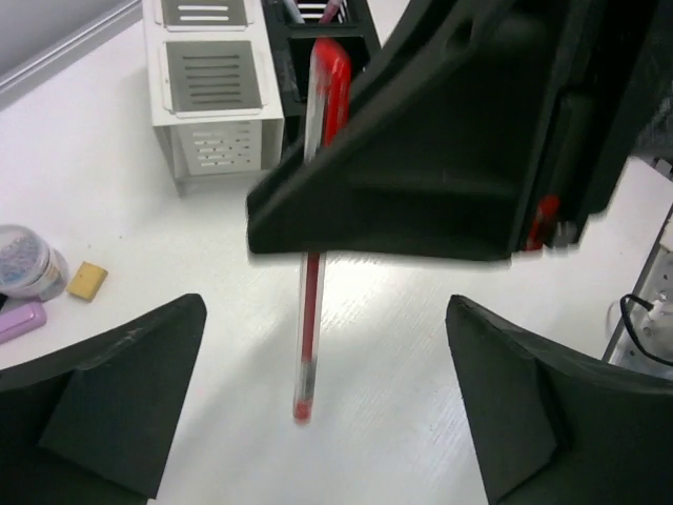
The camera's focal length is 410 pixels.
Right now, the pink highlighter is 35.4 centimeters from the gripper tips.
